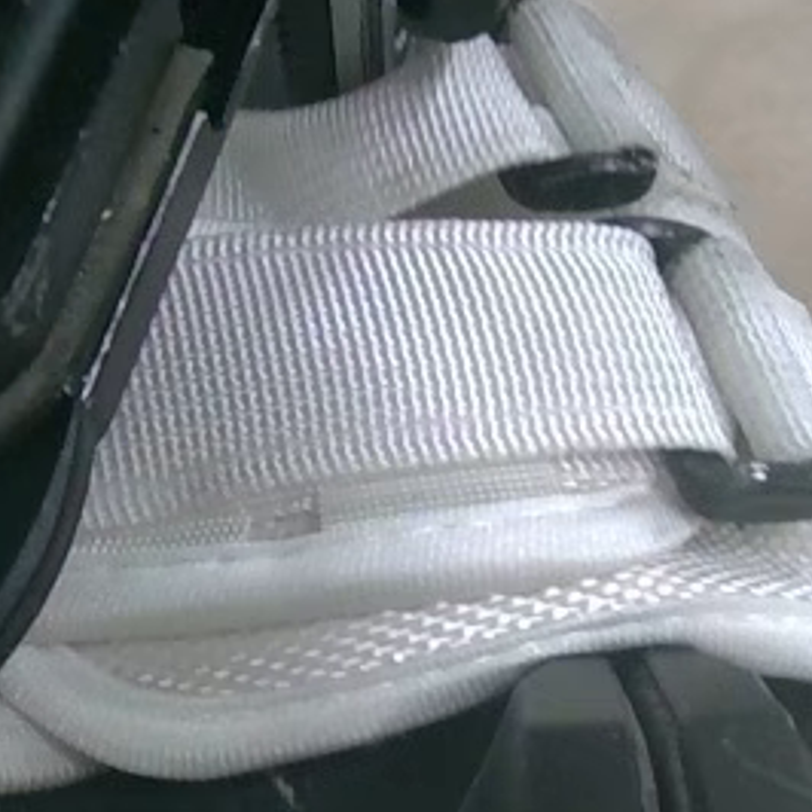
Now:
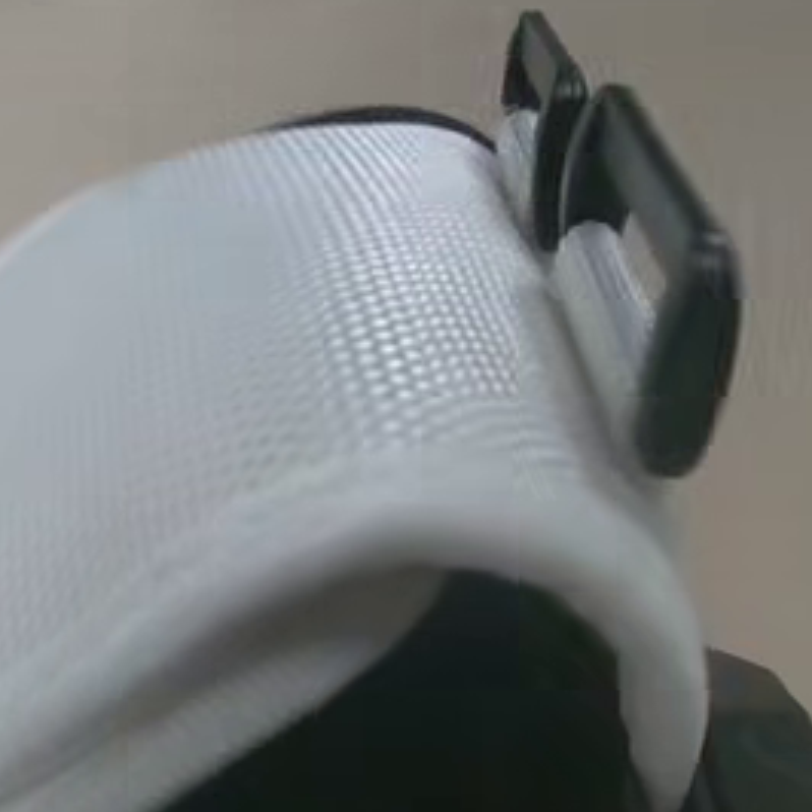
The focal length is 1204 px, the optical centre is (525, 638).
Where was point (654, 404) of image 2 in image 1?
moved
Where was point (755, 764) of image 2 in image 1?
on the gripper
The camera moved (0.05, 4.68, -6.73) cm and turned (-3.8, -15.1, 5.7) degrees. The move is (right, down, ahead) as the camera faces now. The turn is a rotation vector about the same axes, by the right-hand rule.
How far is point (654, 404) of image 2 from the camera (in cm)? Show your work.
Match in image 1: it moved, so can't triangulate
Depth by eye: about 7.1 cm
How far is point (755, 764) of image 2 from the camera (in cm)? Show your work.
Match in image 1: it moves with the camera, so can't triangulate
Depth by eye: about 6.8 cm
